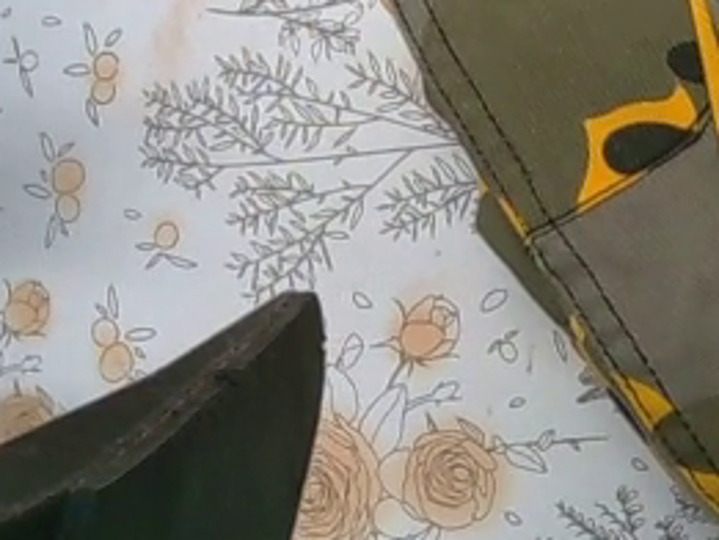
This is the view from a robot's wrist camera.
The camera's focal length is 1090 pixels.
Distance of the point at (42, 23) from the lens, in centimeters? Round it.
approximately 37 cm
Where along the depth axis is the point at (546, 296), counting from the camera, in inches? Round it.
approximately 10 in
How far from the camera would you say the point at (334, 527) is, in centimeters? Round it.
approximately 31 cm
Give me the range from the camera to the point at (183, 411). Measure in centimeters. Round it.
approximately 11 cm
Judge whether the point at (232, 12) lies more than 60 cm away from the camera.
no
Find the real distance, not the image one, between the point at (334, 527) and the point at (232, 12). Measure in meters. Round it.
approximately 0.15 m
